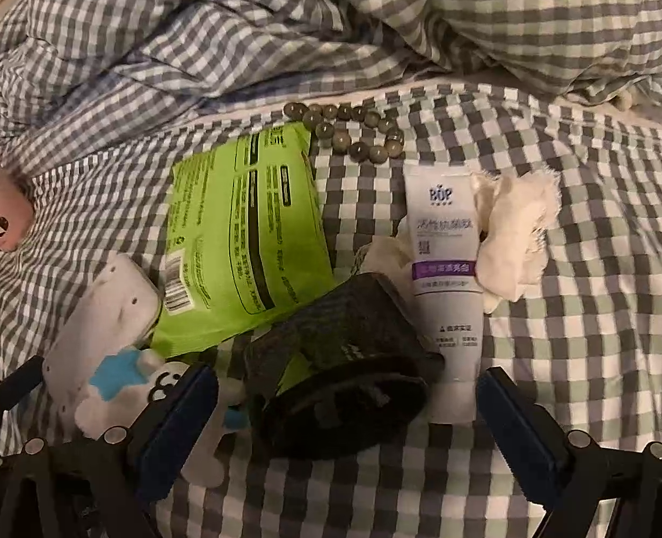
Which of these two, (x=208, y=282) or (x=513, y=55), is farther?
(x=513, y=55)

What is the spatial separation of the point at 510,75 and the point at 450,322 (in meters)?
0.213

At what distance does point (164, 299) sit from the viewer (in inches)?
5.63

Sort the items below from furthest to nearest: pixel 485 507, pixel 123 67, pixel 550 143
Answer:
pixel 123 67, pixel 550 143, pixel 485 507

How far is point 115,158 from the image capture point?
10.68 inches

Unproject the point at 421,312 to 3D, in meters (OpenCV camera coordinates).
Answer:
(0.035, 0.017, 0.124)

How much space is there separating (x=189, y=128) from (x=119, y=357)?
0.721 ft

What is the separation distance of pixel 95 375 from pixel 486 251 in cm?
16.9

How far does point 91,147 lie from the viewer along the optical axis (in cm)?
28.1

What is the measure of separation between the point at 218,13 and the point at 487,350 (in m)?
0.300

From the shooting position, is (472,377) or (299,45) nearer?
(472,377)

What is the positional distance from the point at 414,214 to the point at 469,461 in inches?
4.25

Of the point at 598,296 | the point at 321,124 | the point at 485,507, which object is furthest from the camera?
the point at 321,124

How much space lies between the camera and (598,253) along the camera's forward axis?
12.8cm

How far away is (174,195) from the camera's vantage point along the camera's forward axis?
0.176 metres

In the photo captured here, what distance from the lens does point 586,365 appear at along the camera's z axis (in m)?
0.111

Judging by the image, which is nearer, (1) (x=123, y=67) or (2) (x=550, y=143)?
(2) (x=550, y=143)

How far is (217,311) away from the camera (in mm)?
139

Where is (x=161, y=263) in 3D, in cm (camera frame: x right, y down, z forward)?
(-10.5, -0.4, 18.7)

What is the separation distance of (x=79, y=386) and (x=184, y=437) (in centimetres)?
11.5

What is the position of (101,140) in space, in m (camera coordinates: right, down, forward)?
(-0.251, -0.139, 0.277)

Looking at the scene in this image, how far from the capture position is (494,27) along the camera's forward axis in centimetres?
14.4

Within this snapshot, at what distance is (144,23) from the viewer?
194mm
